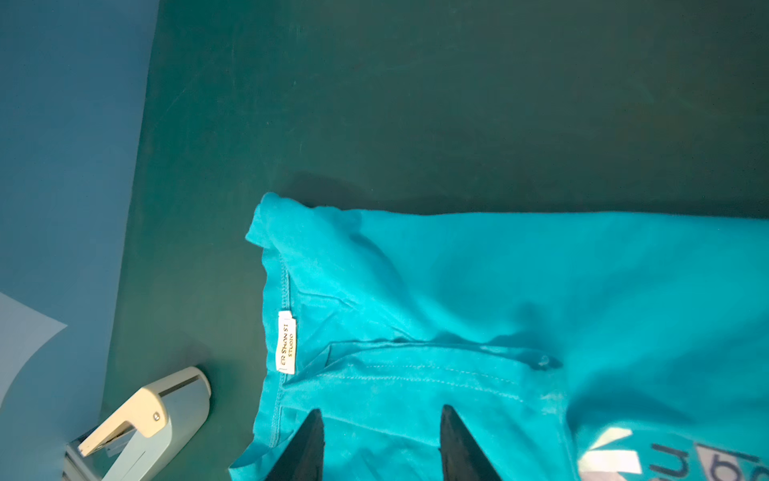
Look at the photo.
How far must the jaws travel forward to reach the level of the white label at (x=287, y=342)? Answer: 8.1 cm or so.
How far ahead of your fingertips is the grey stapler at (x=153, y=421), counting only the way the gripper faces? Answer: About 7.1 cm along the axis.
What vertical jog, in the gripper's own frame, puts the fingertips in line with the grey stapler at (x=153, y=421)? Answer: Jog 11.6 cm down.
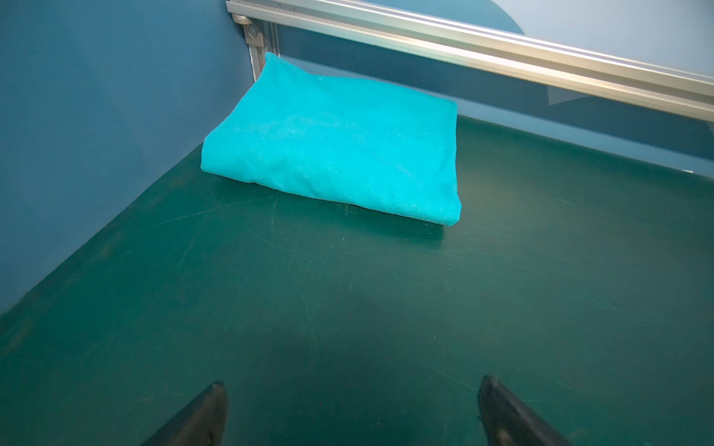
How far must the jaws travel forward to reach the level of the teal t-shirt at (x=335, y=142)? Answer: 17.0 cm or so.
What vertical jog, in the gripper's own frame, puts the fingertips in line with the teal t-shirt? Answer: Jog 5.4 cm up.
